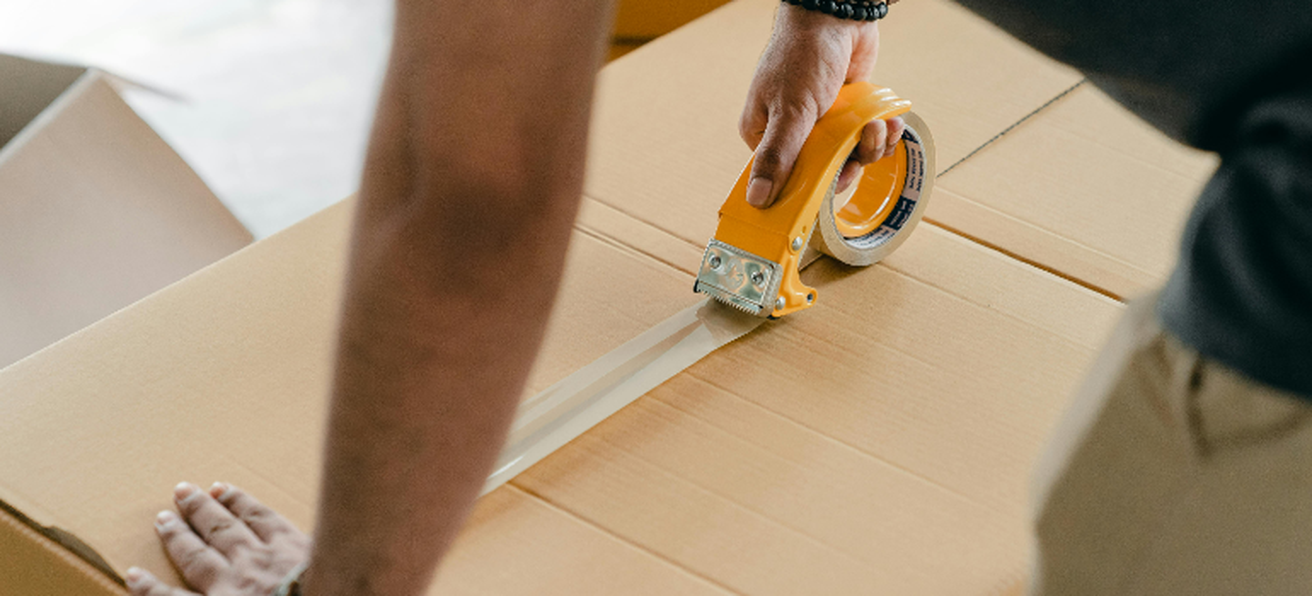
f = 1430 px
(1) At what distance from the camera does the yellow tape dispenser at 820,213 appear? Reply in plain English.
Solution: From where the picture was taken, the yellow tape dispenser at 820,213 is about 90.4 centimetres away.
